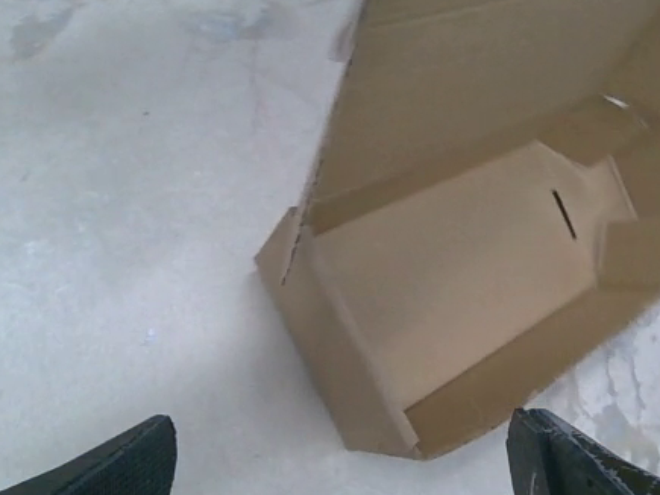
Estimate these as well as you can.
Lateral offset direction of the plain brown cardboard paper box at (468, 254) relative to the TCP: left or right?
I'd say right.
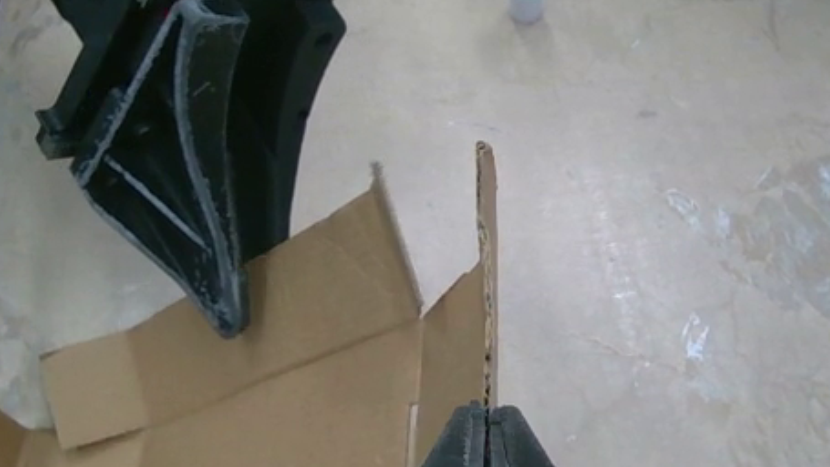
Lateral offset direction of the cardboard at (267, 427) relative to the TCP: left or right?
I'd say left.
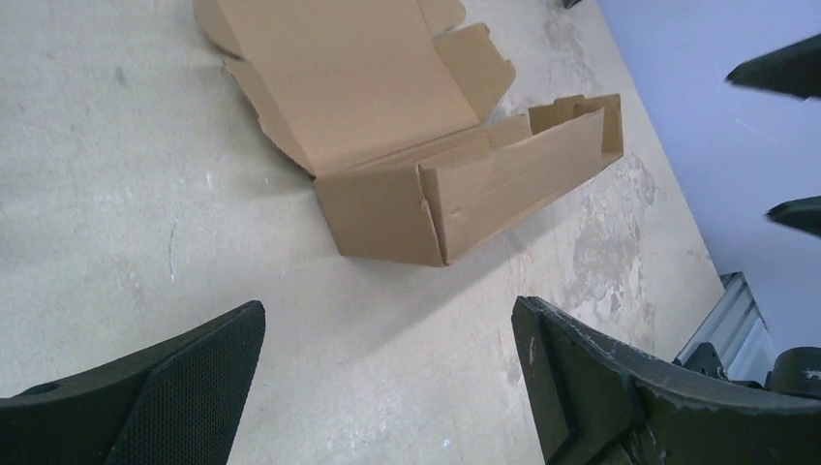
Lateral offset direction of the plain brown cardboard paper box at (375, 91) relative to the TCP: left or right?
I'd say left.
